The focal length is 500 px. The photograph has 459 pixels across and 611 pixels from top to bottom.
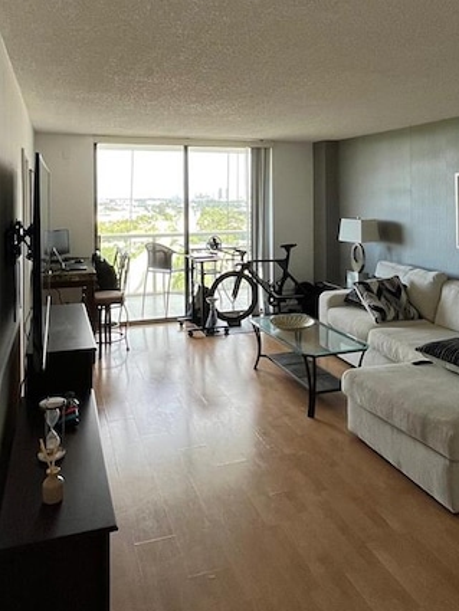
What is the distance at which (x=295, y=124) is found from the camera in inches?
188

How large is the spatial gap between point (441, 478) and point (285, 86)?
7.87 feet

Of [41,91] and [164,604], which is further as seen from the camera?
[41,91]

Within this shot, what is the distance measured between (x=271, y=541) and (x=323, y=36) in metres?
2.31

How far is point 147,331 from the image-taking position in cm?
604

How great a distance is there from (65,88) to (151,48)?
114cm

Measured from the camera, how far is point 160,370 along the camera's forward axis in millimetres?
4713

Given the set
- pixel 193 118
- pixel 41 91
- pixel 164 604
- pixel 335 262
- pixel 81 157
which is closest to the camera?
pixel 164 604

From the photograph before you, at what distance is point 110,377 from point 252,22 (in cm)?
339

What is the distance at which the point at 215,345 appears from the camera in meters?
5.48

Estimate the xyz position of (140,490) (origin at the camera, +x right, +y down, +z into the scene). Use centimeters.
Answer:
(-48, 93, 292)

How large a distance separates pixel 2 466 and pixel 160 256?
13.0ft

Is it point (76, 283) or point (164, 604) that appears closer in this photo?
point (164, 604)

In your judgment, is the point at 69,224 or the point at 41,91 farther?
the point at 69,224

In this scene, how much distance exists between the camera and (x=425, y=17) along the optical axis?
71.5 inches

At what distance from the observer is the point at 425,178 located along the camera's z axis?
488 centimetres

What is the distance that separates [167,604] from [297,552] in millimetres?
600

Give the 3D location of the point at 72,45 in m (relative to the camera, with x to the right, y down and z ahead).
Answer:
(-0.76, -1.26, 2.17)

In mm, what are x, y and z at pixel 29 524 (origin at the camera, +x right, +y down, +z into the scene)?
(-601, 621, 1672)

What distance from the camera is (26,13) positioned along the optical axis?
1772 millimetres

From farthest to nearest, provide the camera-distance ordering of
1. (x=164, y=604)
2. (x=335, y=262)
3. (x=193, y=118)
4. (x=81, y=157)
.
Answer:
1. (x=335, y=262)
2. (x=81, y=157)
3. (x=193, y=118)
4. (x=164, y=604)

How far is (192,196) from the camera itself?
622 centimetres

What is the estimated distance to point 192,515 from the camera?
272 centimetres
